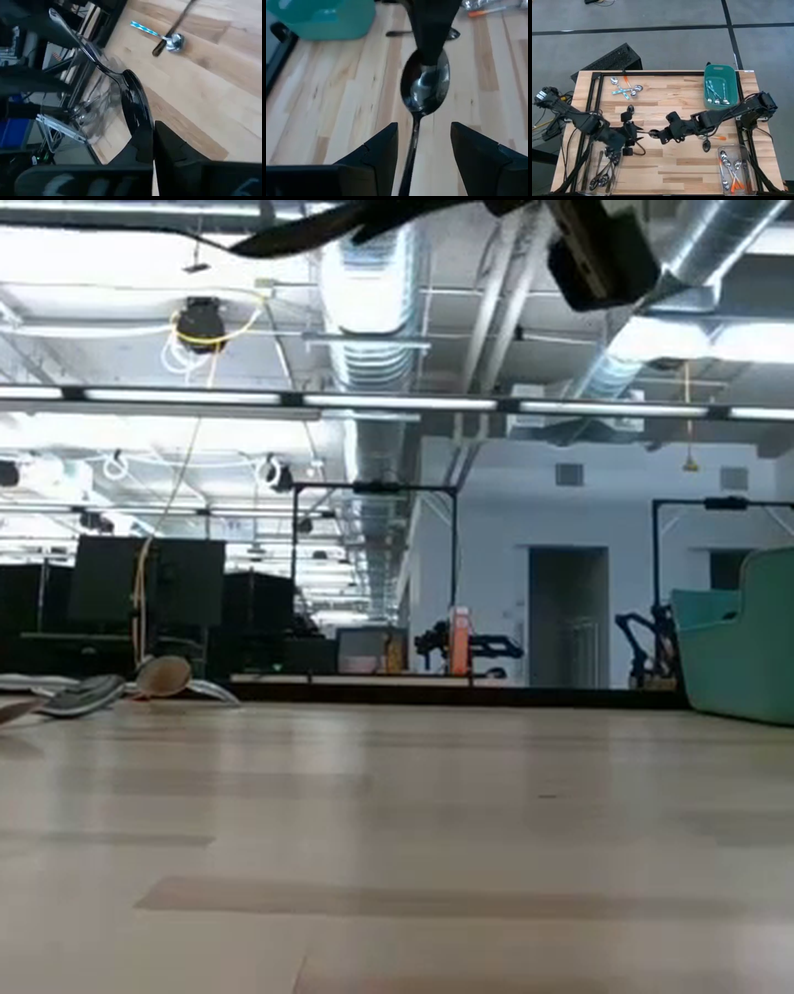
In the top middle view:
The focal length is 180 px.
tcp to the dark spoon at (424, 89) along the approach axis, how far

4.6 centimeters

